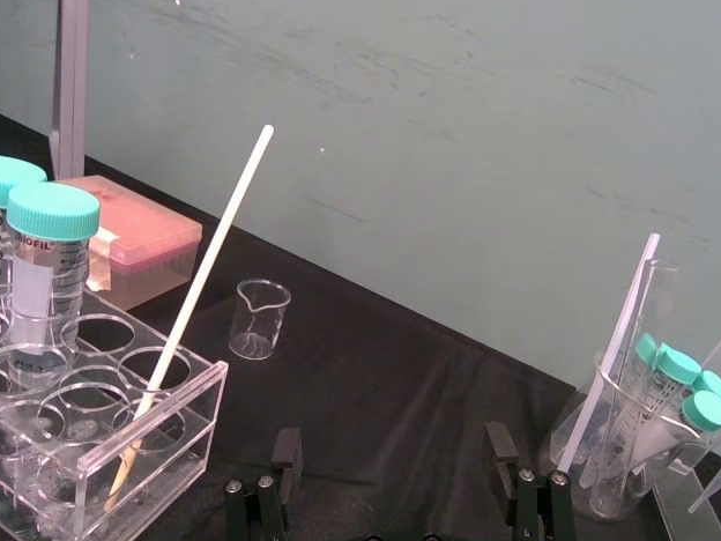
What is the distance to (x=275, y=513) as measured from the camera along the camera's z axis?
5.52 inches

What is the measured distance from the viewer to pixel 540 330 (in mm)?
727

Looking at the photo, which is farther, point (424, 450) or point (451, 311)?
point (451, 311)

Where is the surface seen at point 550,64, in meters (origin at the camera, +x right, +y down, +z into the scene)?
(0.259, -0.281, 0.617)

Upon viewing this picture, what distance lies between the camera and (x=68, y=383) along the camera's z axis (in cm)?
21.5

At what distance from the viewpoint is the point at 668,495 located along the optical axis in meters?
0.337

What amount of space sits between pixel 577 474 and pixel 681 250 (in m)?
0.465

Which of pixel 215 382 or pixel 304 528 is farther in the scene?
pixel 304 528

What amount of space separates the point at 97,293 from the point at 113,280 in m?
0.020

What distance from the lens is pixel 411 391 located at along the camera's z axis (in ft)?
1.212

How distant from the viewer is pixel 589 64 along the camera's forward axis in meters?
0.602

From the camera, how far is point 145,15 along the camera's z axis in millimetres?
799

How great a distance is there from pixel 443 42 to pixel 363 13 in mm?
129

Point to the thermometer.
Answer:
[201, 286]

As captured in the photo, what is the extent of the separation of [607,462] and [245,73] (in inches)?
29.53

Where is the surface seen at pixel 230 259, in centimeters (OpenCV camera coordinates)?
(-13.3, -1.1, 46.7)

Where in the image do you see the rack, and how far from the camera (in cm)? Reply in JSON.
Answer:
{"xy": [194, 424], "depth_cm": 23.0}

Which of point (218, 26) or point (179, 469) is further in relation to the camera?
point (218, 26)

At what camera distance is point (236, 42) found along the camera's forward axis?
29.84 inches
